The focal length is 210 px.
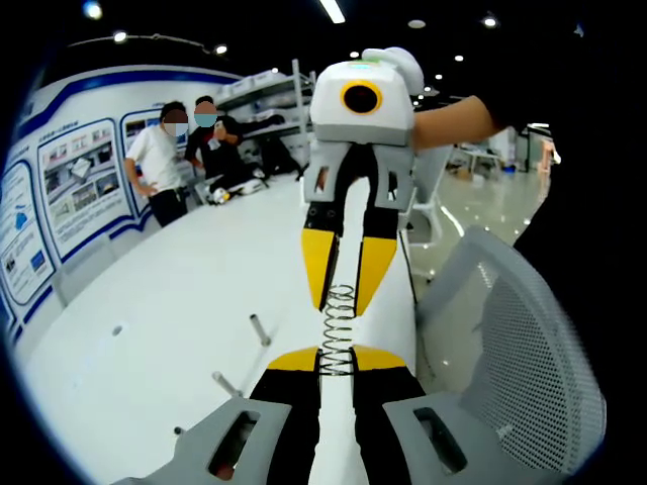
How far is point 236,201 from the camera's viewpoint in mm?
1135

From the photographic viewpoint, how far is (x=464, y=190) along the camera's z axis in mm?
3197

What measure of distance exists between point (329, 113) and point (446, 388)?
0.312m

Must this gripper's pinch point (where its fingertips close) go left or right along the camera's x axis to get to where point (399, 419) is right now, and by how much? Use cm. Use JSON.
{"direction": "right", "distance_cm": 1.8}

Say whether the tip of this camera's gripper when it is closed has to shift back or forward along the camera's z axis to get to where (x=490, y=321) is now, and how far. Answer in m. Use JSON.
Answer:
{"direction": "forward", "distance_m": 0.064}

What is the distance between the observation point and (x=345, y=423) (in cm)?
17.8

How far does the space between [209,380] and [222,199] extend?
42.27 inches

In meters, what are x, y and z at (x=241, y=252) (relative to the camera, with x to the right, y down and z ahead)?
(-0.244, 0.012, 0.562)

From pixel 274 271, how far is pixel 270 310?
12.6 cm

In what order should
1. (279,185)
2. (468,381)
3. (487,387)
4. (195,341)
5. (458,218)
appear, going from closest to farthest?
(487,387)
(468,381)
(195,341)
(279,185)
(458,218)

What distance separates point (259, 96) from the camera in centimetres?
216.0

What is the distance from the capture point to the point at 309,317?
1.099 feet

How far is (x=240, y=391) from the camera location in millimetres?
217

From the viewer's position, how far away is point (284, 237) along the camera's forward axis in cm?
61.1

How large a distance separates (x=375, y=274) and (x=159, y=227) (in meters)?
2.558

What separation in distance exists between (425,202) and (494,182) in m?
4.267

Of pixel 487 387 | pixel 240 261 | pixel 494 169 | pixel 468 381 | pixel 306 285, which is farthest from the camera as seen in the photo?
pixel 494 169

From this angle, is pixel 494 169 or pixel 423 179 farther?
pixel 494 169

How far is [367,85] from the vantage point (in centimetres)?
10.4

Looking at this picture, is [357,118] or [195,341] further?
[195,341]

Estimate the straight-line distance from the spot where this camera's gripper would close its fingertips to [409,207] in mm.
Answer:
100

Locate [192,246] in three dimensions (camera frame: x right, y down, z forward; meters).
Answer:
(-0.483, -0.006, 0.651)

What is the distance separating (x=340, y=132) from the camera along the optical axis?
145mm

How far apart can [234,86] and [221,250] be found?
2.604 metres

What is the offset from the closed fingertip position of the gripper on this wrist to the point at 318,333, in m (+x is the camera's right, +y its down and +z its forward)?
(-0.018, 0.071, 0.187)

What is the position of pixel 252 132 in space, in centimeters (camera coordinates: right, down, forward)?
(-87.5, -131.3, 209.0)

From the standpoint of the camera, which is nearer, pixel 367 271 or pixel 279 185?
pixel 367 271
